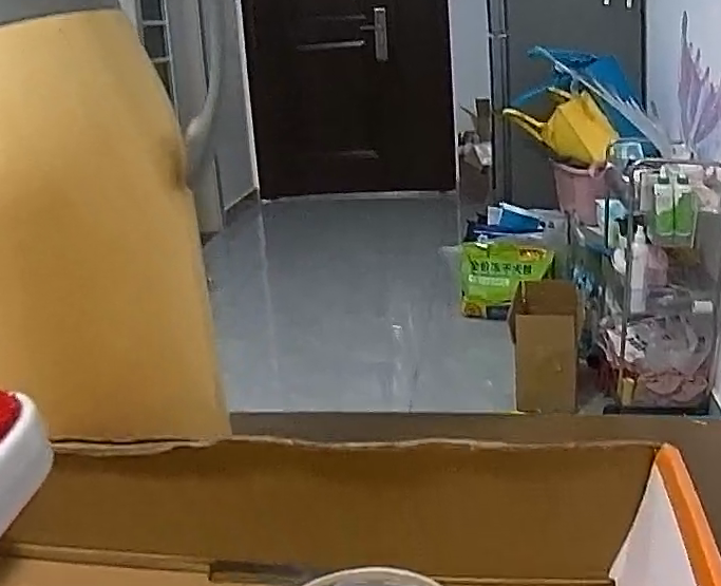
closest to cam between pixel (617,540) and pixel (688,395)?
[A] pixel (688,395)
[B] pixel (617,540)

B

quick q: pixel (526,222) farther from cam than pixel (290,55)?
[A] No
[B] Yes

A

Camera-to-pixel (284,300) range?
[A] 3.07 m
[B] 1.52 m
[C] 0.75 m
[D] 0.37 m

A

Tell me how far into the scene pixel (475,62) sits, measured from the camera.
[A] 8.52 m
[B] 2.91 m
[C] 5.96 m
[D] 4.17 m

D

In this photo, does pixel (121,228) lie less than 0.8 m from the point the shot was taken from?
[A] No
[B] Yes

B

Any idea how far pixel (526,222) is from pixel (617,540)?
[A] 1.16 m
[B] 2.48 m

B

